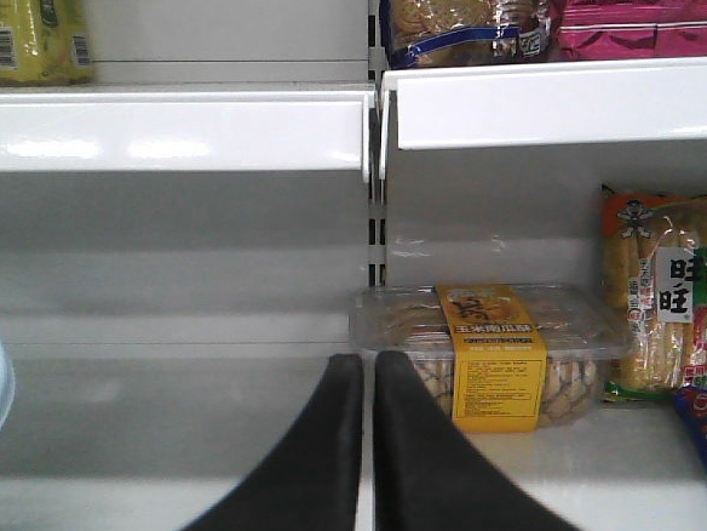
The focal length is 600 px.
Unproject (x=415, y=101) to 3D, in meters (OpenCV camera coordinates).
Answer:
(0.024, -0.064, 0.230)

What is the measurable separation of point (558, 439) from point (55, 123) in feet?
1.464

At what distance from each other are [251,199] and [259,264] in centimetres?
7.0

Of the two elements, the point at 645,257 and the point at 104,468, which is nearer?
the point at 104,468

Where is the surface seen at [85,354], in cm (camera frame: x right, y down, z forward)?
(-29.5, 9.8, 67.2)

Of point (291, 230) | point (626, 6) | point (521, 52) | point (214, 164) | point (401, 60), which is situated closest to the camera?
point (214, 164)

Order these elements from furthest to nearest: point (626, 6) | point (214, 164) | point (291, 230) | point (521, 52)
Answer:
point (291, 230)
point (521, 52)
point (626, 6)
point (214, 164)

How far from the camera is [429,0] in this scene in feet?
1.497

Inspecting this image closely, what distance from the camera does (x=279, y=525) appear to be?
0.063 meters

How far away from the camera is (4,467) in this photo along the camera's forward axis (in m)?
0.505

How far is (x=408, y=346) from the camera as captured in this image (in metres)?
0.493

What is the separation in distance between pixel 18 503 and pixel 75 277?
24.9 cm

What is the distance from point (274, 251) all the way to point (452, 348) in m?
0.229

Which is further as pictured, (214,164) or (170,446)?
(170,446)

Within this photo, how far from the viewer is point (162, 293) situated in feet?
2.112

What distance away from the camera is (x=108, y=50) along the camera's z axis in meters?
0.568

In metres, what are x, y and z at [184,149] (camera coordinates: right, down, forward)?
(-0.069, -0.047, 0.245)

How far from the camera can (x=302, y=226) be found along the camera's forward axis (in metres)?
0.613

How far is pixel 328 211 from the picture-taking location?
23.93 inches

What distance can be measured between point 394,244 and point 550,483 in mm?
267

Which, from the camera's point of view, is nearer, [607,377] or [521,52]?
[521,52]

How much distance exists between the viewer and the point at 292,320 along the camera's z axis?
64.8 cm

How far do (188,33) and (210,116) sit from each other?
1.216 feet
